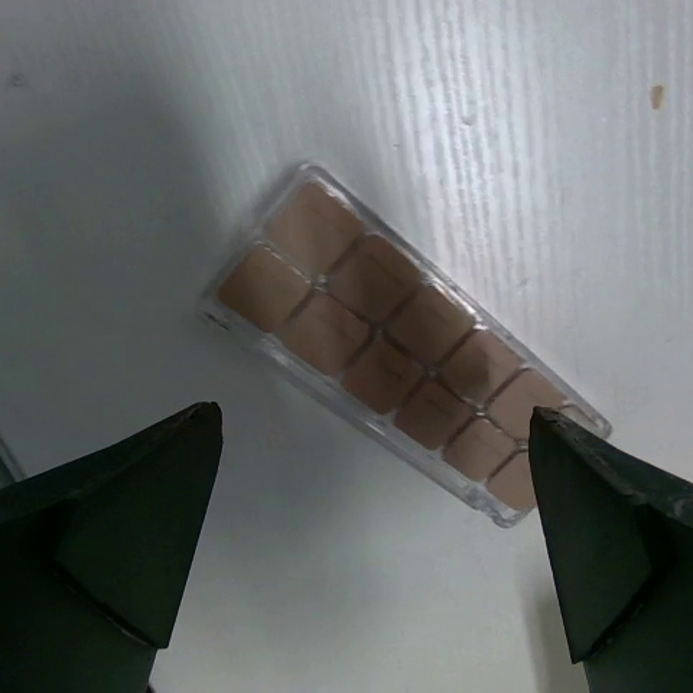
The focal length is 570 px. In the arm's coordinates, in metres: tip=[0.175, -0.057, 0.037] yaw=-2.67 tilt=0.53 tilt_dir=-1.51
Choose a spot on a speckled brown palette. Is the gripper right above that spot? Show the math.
Speckled brown palette: at (410, 360)
Going straight down, the gripper lands at: (361, 388)
Gap right in the image ≈ 0.014 m
Gap up in the image ≈ 0.008 m
Image right, in the arm's axes = (cos(yaw), sin(yaw)) = (cos(-2.67), sin(-2.67)) = (-0.891, -0.454)
Image up, in the arm's axes = (-sin(yaw), cos(yaw)) = (0.454, -0.891)
Move = gap right × image right + gap up × image up = 0.014 × (-0.891, -0.454) + 0.008 × (0.454, -0.891) = (-0.009, -0.013) m
Target = tip + move = (0.175, -0.057) + (-0.009, -0.013) = (0.166, -0.070) m
Distance to move = √((-0.009)² + (-0.013)²) = 0.016 m
Lined up (within 0.02 m)? 0.016 < 0.02, so yes
